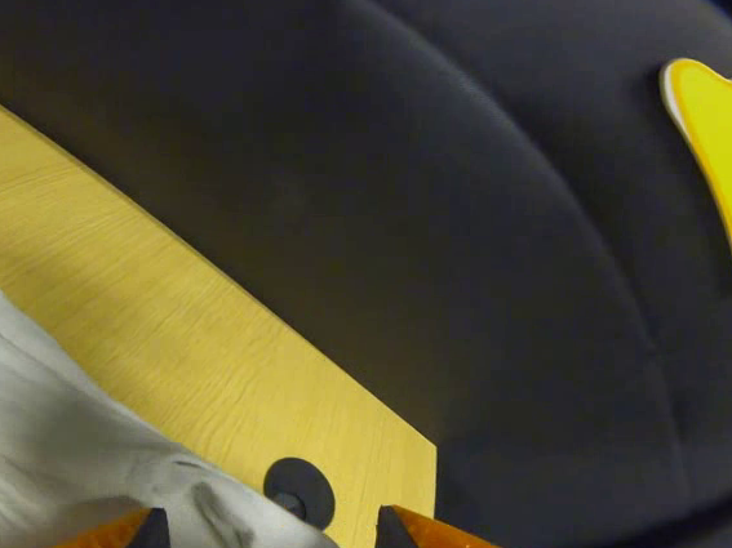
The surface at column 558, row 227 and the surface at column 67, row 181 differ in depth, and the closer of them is the surface at column 558, row 227.
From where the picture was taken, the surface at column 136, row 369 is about 18.7 cm away.
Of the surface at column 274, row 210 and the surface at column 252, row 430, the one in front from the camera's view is the surface at column 252, row 430.
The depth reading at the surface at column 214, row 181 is 24.9 cm.
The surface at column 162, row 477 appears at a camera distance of 14.6 cm.
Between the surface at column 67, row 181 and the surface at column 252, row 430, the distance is 25.5 cm.
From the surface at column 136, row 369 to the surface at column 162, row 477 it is 7.0 cm.
